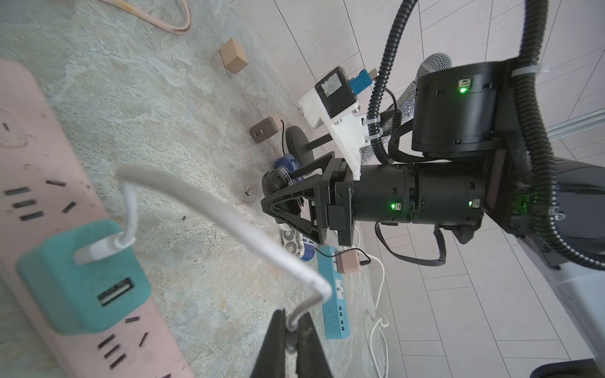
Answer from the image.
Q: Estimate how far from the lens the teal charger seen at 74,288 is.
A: Approximately 8.4 centimeters.
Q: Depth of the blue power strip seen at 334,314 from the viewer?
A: 37.5 centimeters.
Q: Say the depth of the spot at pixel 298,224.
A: Its depth is about 24.9 centimeters.
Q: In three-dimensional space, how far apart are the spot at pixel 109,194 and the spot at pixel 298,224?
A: They're about 17.2 centimeters apart.
